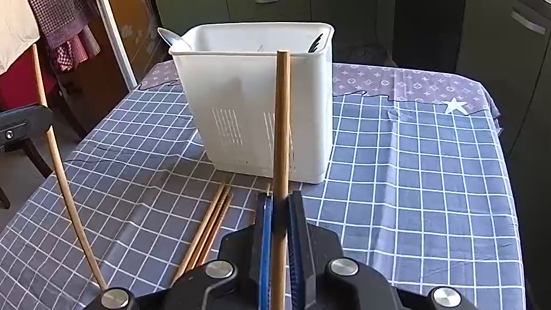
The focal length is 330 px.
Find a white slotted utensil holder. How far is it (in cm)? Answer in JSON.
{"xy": [260, 104], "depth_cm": 29.4}
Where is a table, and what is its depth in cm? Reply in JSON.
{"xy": [411, 201], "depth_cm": 31.4}
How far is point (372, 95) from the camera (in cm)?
45.9
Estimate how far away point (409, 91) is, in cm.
45.8
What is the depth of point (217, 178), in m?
0.38
